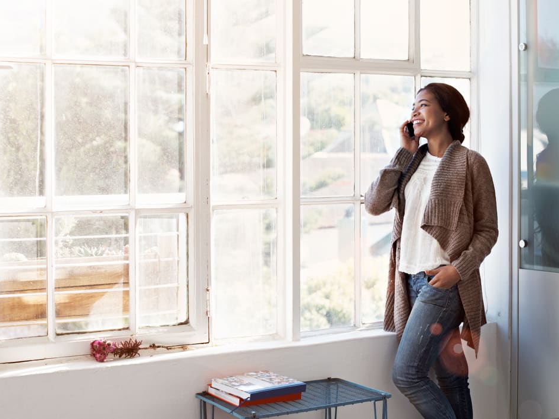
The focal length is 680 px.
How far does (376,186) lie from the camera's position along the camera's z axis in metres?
3.03

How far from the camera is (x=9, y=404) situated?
2.43 meters

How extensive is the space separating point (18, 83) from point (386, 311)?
1855 millimetres

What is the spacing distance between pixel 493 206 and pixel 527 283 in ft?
2.01

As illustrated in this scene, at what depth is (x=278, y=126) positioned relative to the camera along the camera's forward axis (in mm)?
3022

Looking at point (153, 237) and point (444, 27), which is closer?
point (153, 237)

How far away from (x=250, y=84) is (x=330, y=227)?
0.75m

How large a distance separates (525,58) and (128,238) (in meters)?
2.04

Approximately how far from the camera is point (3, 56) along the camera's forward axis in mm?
2528

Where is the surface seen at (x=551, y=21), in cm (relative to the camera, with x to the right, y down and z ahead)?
(125, -86, 316)

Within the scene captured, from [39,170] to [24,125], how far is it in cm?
18

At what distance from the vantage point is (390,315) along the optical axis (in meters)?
3.17

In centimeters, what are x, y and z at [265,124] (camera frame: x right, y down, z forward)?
(-6, -37, 301)

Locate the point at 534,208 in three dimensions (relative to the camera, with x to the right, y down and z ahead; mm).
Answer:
(1206, -6, 3257)

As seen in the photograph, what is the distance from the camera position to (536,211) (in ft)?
10.7

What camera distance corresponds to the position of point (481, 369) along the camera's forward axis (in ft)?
11.3

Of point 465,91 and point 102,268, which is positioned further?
point 465,91

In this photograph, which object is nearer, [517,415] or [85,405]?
[85,405]

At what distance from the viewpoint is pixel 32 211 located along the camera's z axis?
257 cm

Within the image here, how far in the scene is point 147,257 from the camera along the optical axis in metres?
2.78

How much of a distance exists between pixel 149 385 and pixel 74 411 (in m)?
0.29
